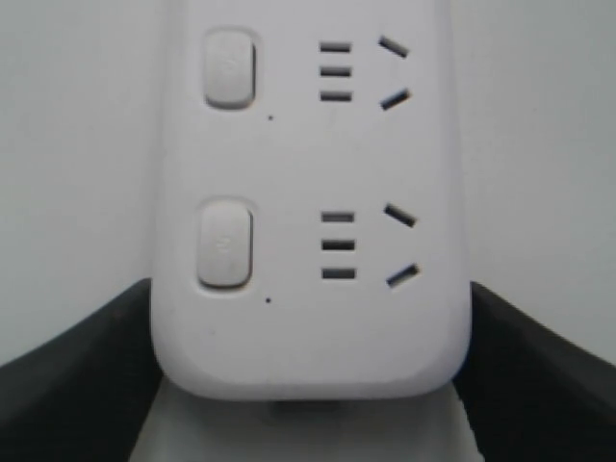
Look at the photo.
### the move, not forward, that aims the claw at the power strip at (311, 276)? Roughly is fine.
Left by 0.00 metres / up by 0.03 metres.

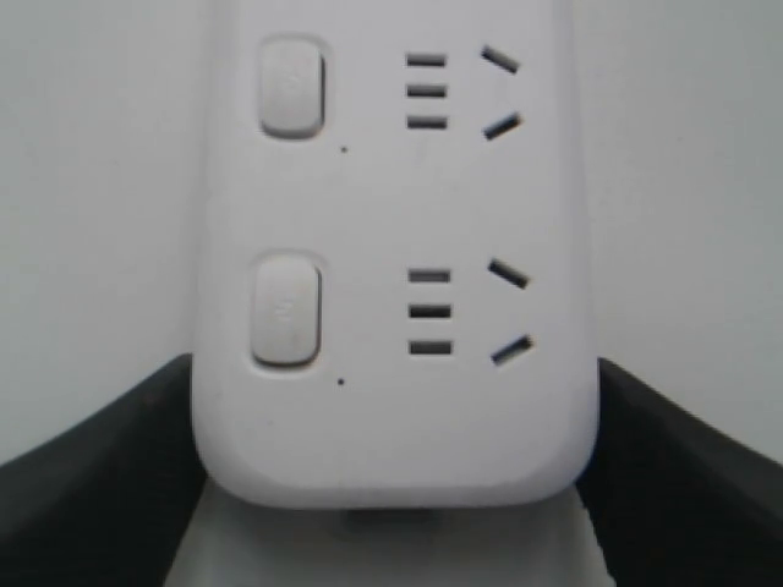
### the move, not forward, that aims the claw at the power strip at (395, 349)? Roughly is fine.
Left by 0.00 metres / up by 0.03 metres.

